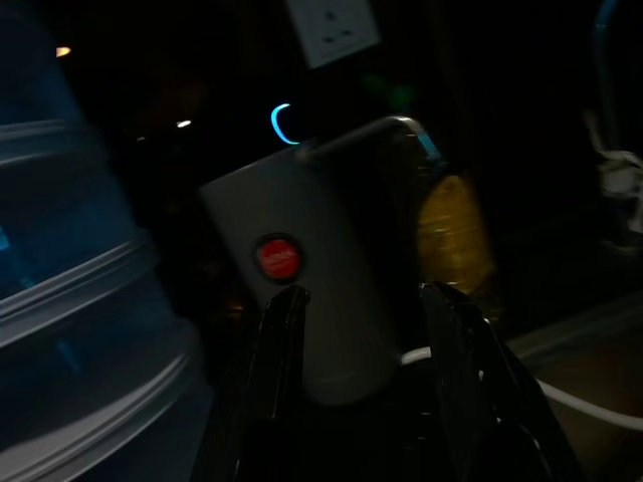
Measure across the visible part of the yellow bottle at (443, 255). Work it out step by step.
Physical size ≈ 7.1 cm
Endpoints: (420, 262), (487, 243)
Size in pixels = √((487 − 420)² + (262 − 243)²) = 70 px
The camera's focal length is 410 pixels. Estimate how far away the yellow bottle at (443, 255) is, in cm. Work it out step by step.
Distance = focal length × physical size / size in pixels = 410 × 7.1 / 70 = 41.6 cm
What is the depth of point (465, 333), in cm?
8.1
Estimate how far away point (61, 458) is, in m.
0.260
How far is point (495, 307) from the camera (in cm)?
44.0
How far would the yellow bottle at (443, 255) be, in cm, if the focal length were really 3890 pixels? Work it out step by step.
Distance = focal length × physical size / size in pixels = 3890 × 7.1 / 70 = 394.6 cm
